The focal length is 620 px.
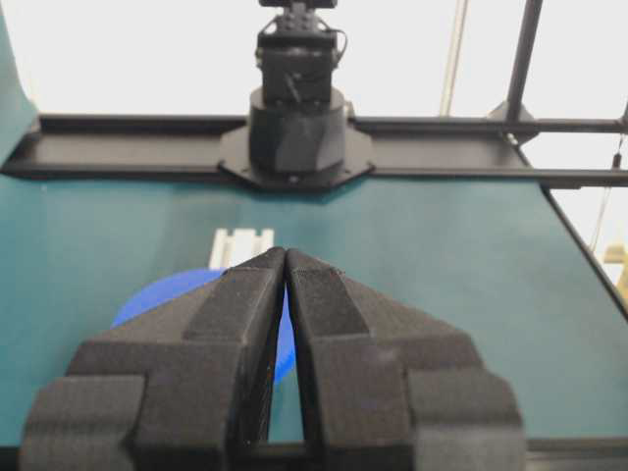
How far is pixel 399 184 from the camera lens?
0.791 meters

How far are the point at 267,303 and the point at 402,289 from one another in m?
0.490

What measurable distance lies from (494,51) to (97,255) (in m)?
0.878

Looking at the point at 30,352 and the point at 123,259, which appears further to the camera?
the point at 123,259

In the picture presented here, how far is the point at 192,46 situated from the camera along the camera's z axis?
113.4cm

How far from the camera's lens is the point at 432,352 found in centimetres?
9.0

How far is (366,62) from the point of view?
1.186 m

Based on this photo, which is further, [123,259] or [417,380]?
[123,259]

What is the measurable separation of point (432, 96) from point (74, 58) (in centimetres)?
68.1

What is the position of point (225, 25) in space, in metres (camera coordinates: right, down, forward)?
(-0.138, -0.369, 1.116)

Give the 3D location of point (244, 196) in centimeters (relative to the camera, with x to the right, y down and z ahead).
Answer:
(-7.0, -4.1, 75.6)

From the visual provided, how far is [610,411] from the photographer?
0.483 metres

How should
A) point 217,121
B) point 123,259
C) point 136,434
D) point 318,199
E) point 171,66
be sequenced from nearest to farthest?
point 136,434
point 123,259
point 318,199
point 217,121
point 171,66

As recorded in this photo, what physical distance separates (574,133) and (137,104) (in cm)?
77.6

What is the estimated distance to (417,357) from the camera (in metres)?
0.090

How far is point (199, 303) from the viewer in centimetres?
11.5

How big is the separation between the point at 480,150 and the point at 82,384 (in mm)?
860

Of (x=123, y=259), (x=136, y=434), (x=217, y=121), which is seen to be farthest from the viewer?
(x=217, y=121)

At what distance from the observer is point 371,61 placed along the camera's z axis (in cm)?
118.5

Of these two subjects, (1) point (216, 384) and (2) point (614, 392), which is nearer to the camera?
(1) point (216, 384)

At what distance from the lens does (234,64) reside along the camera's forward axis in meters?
1.158

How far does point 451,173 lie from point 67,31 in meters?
0.733

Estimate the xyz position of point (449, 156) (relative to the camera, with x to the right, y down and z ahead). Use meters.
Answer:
(0.204, -0.103, 0.864)
